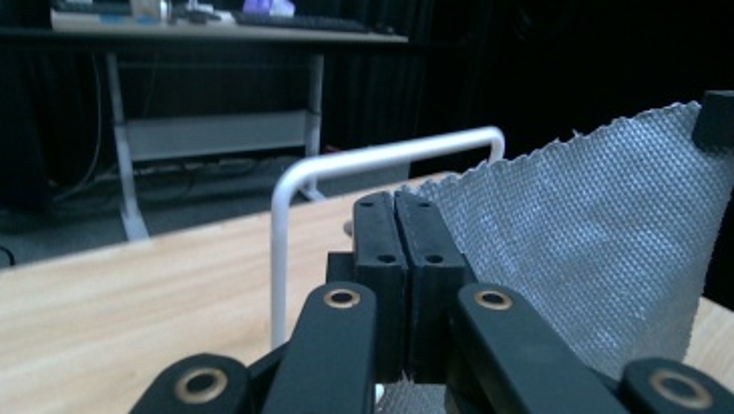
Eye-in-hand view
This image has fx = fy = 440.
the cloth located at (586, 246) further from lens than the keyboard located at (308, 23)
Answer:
no
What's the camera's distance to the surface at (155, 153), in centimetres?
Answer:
Somewhere near 154.6 cm.
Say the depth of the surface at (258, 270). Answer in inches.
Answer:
Roughly 16.9 in.
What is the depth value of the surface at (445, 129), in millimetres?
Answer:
Roughly 1577 mm from the viewpoint.
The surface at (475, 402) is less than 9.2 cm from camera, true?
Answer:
yes
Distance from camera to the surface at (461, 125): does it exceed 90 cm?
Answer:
yes
